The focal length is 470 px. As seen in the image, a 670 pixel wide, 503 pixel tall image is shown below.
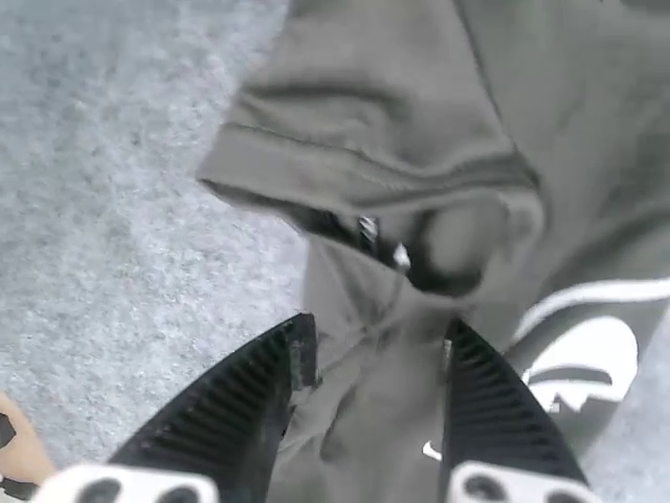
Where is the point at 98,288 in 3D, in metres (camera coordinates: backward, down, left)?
(-0.182, 0.014, 0.094)

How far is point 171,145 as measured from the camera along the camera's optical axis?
0.154 m

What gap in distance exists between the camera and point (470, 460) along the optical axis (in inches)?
3.17

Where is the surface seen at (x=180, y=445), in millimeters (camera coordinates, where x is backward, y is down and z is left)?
(-82, 34, 29)

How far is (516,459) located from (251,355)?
6.0 centimetres

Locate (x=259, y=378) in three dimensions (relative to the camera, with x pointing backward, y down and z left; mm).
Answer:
(-104, 28, 19)

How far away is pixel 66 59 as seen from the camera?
141 millimetres

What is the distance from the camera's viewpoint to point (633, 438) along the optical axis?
0.669 ft

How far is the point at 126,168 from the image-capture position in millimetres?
158

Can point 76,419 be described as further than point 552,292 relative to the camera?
Yes

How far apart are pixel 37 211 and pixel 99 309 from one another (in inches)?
1.75

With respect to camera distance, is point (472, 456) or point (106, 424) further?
point (106, 424)

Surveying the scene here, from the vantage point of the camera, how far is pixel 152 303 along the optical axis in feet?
0.604

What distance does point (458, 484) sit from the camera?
0.238 ft

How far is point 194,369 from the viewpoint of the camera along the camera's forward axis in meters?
0.199

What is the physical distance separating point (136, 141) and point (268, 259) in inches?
2.29

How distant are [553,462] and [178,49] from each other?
141 millimetres

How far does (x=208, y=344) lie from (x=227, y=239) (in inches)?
1.96

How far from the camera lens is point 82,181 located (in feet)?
0.524

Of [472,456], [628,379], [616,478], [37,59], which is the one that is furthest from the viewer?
[616,478]

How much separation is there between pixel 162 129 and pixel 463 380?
4.65 inches

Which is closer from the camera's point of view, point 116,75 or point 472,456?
point 472,456

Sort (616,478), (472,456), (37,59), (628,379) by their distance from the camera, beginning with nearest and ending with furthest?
(472,456) → (37,59) → (628,379) → (616,478)
